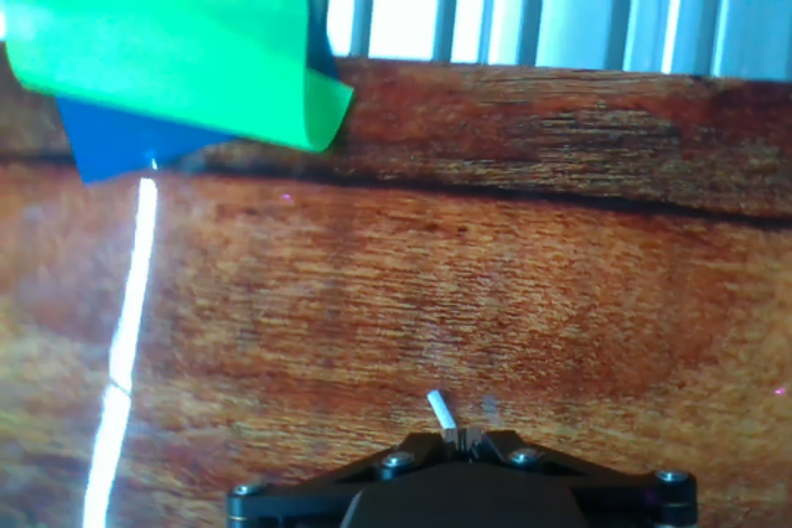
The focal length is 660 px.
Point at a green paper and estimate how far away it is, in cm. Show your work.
Position in the image: (187, 60)
Endpoints: (16, 75), (323, 75)
Size in the image = 323 - 16 = 307 px
Actual size ≈ 15.0 cm
Depth = focal length · actual size / size in the image = 660 · 15.0 / 307 = 32.2 cm
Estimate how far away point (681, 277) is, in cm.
30.7
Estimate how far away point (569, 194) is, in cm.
31.0
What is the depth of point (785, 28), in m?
0.298
